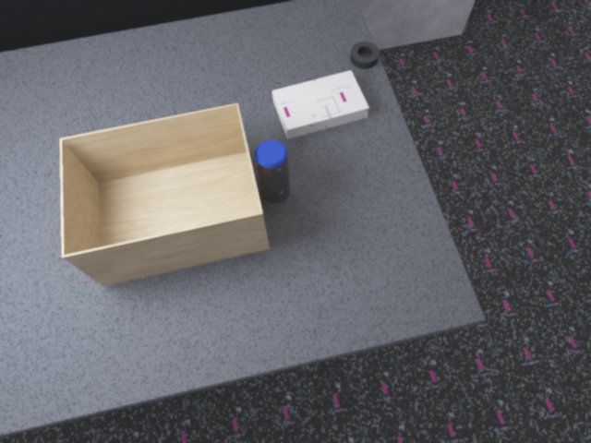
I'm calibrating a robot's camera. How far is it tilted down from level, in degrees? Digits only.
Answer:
65
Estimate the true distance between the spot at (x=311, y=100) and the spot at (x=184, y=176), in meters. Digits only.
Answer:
0.293
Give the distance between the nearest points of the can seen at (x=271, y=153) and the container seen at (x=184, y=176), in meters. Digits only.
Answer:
0.009
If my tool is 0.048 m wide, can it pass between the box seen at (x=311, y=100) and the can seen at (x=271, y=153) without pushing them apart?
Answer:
Yes
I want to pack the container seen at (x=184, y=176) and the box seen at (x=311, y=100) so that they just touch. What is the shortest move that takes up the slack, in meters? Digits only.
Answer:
0.083
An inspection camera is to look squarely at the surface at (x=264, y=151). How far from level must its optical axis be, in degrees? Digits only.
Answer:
90
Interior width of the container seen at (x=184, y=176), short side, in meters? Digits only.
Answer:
0.207
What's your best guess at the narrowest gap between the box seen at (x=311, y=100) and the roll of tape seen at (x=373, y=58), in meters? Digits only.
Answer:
0.040
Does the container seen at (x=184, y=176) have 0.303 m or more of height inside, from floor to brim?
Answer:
No
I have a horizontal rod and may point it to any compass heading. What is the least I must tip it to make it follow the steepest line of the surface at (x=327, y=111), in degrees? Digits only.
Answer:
0
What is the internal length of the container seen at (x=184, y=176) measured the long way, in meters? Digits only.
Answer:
0.290
